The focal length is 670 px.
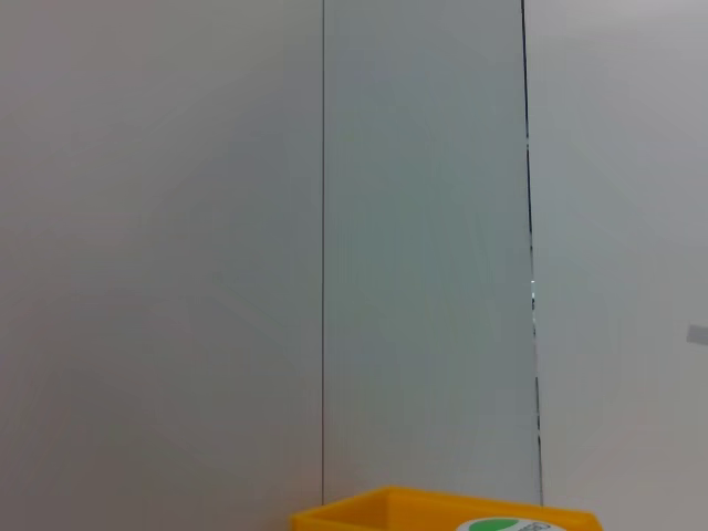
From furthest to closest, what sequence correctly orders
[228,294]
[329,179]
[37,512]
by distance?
[329,179] → [228,294] → [37,512]

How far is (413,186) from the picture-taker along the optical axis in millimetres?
705

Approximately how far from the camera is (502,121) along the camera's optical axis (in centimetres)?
84.3

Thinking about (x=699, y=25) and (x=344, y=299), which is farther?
(x=699, y=25)

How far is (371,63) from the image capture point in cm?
65.7

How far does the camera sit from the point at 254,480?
1.701 feet

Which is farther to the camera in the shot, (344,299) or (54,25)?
(344,299)

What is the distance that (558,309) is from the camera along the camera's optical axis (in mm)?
874

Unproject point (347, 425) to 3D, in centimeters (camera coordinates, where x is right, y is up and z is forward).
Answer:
(0.1, -14.1, 60.5)

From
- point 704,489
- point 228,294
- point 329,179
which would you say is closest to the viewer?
point 228,294

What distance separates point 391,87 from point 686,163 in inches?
14.60

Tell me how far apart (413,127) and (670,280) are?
35.9 centimetres

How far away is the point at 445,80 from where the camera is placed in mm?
754

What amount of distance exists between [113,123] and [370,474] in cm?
37.9

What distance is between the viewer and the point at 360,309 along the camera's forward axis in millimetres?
629

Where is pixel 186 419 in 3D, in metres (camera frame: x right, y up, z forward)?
(-0.112, -0.106, 0.474)

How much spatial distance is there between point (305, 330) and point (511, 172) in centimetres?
41.2

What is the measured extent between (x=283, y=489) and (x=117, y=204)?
259 mm

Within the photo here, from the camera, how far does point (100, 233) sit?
434 mm

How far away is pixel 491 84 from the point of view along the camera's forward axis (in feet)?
2.710

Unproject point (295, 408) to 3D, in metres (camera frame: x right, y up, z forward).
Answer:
(-0.042, -0.116, 0.557)

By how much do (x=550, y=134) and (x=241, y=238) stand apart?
52.3 centimetres
